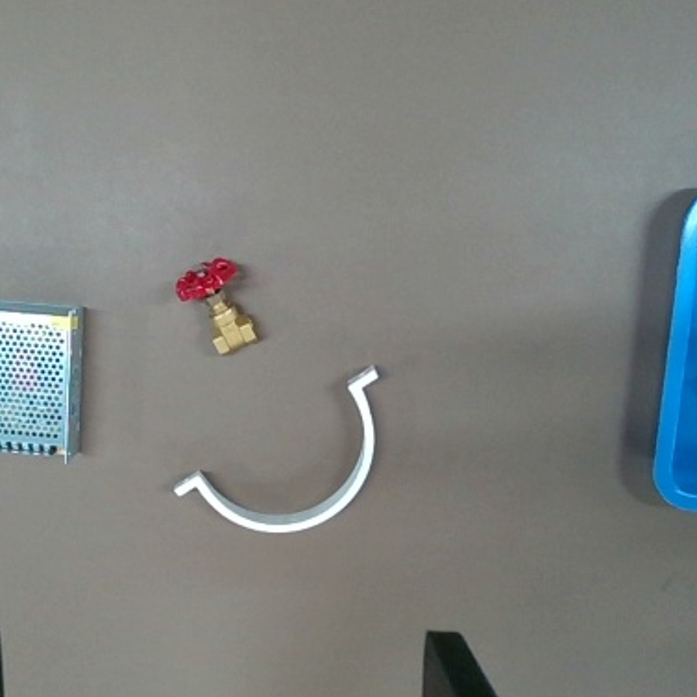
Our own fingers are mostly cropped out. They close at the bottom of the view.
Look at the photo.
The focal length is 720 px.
(1) How much higher or lower than the tool line is the red-handled brass valve at <233, 331>, as seen by the wrist camera?
Solution: up: 8.0 cm
(2) how far ahead of the gripper tips is the red-handled brass valve at <233, 331> along its axis
Solution: roughly 43.1 cm
